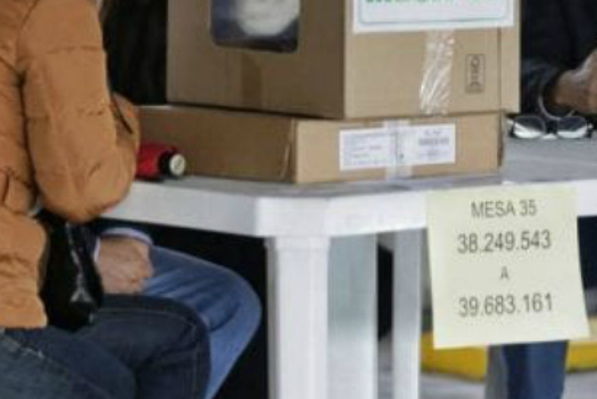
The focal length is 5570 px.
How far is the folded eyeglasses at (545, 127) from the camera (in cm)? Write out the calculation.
Opposite edges: (508, 127), (592, 127)
Real span ~ 13.5 cm
Span in pixels = 592 - 508 = 84 px
Distance = focal length * real span / span in pixels = 5570 * 13.5 / 84 = 895.2 cm
